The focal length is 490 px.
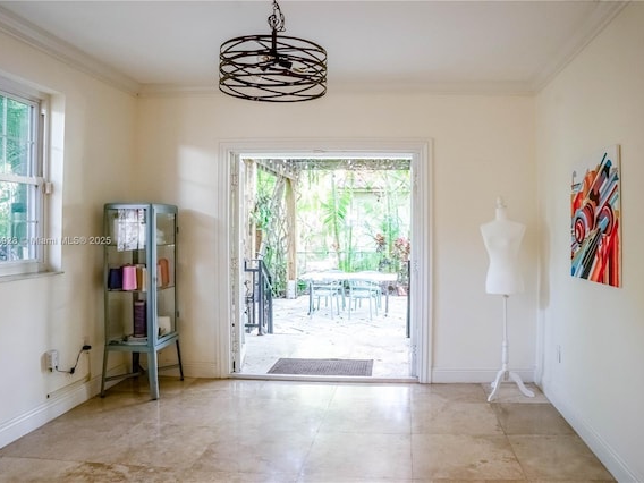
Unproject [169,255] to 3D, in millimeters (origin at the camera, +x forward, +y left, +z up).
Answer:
(4073, 1267, -118)

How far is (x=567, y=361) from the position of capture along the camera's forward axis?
3.28 meters

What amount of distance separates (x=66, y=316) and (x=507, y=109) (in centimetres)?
375

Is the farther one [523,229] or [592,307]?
[523,229]

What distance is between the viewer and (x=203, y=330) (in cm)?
424

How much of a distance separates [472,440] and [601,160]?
1.80 m

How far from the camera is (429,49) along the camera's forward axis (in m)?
3.31

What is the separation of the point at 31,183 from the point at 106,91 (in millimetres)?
1022

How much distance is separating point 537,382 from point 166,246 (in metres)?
3.22

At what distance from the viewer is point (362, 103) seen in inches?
161

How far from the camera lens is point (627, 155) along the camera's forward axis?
2391 millimetres

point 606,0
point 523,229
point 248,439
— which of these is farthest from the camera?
point 523,229

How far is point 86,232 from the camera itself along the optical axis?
3.70 m

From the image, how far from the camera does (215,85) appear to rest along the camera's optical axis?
411cm

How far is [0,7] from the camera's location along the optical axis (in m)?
2.76

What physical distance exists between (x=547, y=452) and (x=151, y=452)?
2.28 m

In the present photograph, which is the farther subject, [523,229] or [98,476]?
[523,229]

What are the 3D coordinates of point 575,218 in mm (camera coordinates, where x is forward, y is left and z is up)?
(3071, -1608, 148)

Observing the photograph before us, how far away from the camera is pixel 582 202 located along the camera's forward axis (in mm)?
2951

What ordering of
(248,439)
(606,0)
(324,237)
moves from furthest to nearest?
(324,237) → (248,439) → (606,0)

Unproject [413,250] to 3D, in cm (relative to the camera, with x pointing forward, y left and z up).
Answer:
(417, -78, -7)

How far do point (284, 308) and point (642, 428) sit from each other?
6159 millimetres

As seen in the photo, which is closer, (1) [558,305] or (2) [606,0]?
(2) [606,0]
